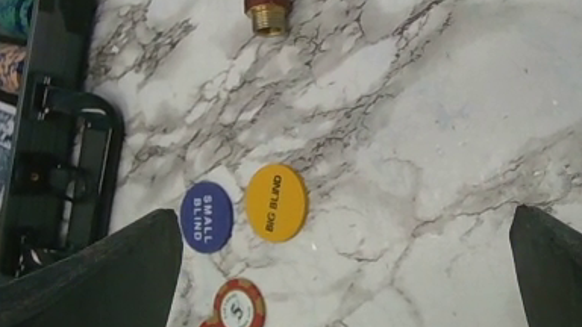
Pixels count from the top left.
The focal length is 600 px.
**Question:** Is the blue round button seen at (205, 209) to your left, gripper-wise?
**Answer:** yes

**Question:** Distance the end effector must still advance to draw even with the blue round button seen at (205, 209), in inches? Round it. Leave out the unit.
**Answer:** 6

